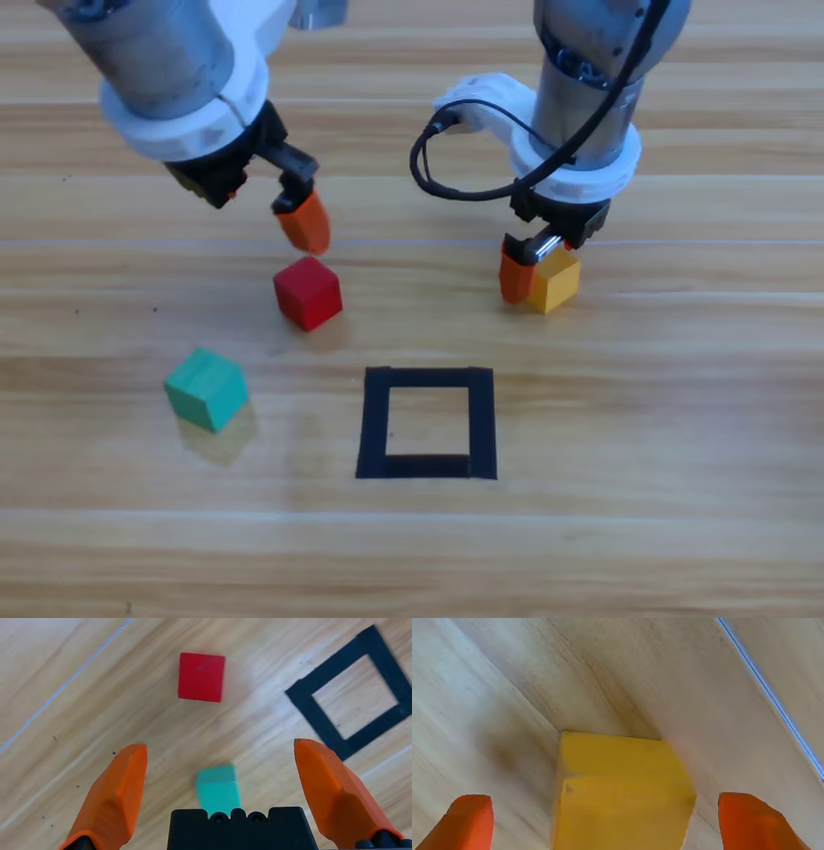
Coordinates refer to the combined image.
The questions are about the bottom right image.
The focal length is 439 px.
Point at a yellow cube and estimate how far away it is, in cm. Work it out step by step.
Position in the image: (617, 809)
Opposite edges: (554, 805), (690, 818)
Size in the image = sqrt((690 - 554)^2 + (818 - 805)^2) = 137 px
Physical size: about 4.1 cm
Depth = focal length * physical size / size in the image = 439 * 4.1 / 137 = 13.1 cm
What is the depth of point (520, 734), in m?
0.157
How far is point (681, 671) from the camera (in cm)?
15.1
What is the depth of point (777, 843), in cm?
11.4
